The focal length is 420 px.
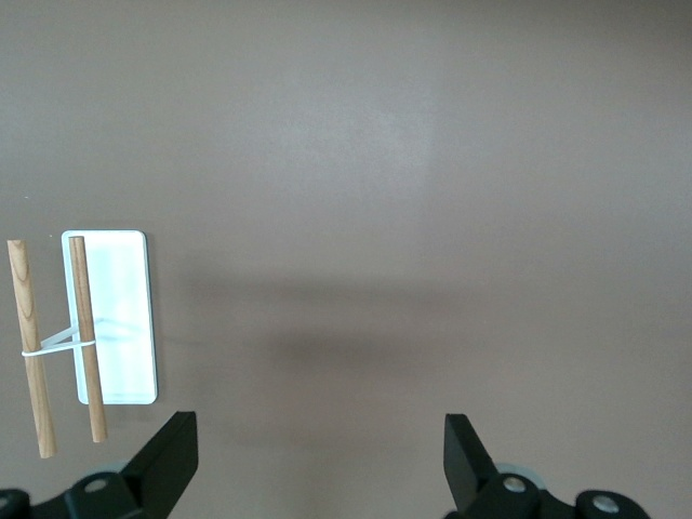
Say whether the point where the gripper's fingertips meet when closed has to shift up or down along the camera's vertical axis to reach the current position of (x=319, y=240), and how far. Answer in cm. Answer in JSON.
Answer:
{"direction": "up", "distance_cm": 9.3}

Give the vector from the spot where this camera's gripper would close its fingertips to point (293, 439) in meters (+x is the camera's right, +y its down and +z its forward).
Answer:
(-0.070, 0.189, 0.434)

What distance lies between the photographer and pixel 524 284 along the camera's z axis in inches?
22.00

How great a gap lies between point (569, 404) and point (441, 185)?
0.361m

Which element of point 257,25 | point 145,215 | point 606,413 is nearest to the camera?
point 257,25

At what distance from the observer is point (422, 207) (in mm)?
540

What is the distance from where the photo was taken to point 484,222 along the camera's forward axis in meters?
0.544

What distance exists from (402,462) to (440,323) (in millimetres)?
214

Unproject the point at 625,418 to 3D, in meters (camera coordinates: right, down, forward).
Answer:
(0.395, 0.221, 0.593)

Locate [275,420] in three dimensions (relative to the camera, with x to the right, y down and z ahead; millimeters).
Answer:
(-105, 221, 592)

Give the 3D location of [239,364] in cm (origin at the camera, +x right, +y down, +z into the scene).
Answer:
(-15.2, 13.9, 57.8)

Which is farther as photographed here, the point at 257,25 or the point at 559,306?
the point at 559,306

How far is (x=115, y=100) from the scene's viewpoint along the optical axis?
516 mm

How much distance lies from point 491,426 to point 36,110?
73.2cm

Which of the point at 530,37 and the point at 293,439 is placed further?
the point at 293,439

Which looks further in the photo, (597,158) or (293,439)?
(293,439)

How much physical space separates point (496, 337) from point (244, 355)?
34.6 centimetres

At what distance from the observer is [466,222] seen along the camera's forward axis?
1.784ft

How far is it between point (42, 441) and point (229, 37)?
0.510 metres

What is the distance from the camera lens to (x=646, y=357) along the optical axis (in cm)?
57.7

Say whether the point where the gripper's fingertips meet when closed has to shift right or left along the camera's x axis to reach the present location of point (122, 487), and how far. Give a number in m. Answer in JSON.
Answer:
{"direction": "left", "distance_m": 0.046}

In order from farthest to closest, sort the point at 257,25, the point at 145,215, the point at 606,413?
the point at 606,413 → the point at 145,215 → the point at 257,25

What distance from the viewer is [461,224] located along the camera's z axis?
21.43 inches

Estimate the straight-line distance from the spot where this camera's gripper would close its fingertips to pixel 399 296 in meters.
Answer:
0.405

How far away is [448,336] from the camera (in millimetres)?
571

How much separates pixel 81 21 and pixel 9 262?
322 millimetres

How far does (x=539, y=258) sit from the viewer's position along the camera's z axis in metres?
0.552
